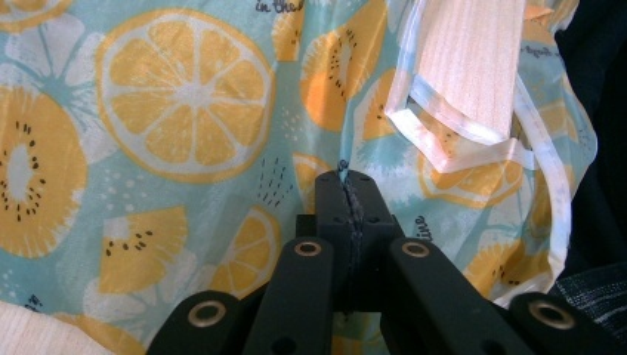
From the lens, the spot at <207, 309> is about 58 mm away.
In this image, the depth of the spot at <287, 262> is roughly 67 mm.
Along the camera's viewing axis, the spot at <596, 76> is 185 mm out.
For the spot at <363, 274> versus the spot at <568, 73>, the deeper object is the spot at <568, 73>.
The range from the camera to the spot at <410, 275> is 63 mm.
The spot at <609, 181> is at a depth of 163 mm.
